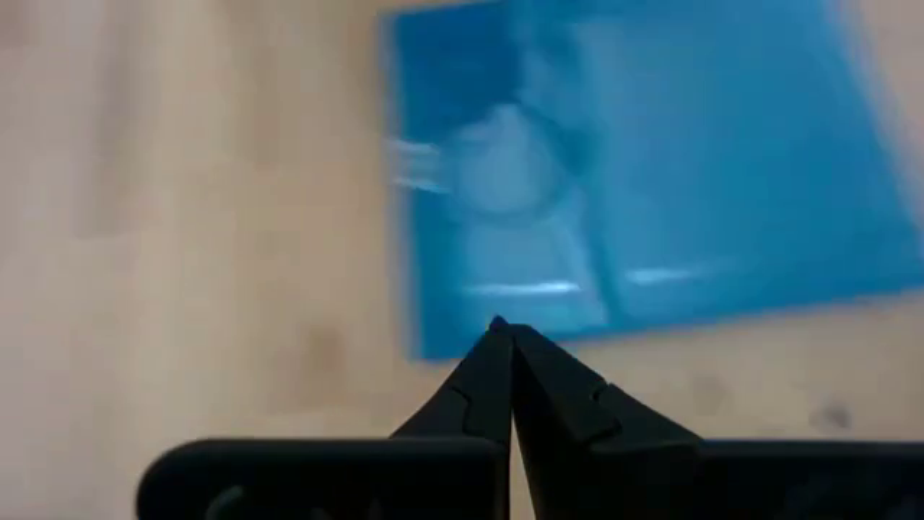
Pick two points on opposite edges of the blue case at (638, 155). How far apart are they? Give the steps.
True size: about 17.7 cm
Opposite edges: (398, 189), (875, 123)
Size in pixels = sqrt((875 - 398)^2 + (189 - 123)^2) = 482 px
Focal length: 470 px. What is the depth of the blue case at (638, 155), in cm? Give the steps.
Distance from the camera = focal length * true size / size in pixels = 470 * 17.7 / 482 = 17.3 cm
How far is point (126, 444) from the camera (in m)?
0.159
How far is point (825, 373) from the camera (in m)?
0.148
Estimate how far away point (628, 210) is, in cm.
16.7
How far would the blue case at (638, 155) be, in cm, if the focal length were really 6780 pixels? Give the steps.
Distance from the camera = focal length * true size / size in pixels = 6780 * 17.7 / 482 = 249.0 cm
